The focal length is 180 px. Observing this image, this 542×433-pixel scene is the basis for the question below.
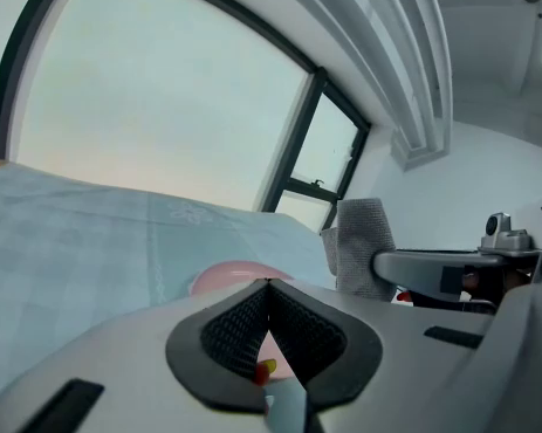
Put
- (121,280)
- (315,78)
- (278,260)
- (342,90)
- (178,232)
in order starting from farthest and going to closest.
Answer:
(342,90)
(315,78)
(278,260)
(178,232)
(121,280)

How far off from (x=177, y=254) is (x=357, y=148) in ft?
5.95

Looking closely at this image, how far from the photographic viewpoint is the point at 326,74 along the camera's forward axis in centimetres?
99.6

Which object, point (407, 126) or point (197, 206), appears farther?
point (407, 126)

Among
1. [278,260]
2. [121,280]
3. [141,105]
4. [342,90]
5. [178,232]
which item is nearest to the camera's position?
[121,280]

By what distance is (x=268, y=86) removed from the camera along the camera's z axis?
930 mm

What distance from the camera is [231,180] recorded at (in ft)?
3.61

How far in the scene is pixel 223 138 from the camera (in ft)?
3.09

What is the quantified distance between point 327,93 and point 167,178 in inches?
49.53

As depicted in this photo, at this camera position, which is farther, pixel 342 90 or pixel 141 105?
pixel 342 90

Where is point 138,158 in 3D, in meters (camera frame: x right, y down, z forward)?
(-0.677, -0.278, 0.742)

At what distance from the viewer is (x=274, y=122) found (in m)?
1.07

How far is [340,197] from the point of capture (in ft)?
5.72

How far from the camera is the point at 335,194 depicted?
171.6 cm

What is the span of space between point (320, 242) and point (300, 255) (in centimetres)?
21.8

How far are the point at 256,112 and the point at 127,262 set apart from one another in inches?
40.67

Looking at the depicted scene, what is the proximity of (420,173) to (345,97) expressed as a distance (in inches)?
58.84

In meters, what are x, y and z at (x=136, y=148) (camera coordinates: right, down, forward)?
(-0.678, -0.325, 0.713)

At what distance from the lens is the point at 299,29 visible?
2.161ft

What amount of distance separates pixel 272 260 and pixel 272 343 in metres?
0.26

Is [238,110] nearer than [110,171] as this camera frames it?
No

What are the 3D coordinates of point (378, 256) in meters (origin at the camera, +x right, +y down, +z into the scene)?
(0.096, 0.038, 0.146)

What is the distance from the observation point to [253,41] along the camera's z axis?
73.8 cm
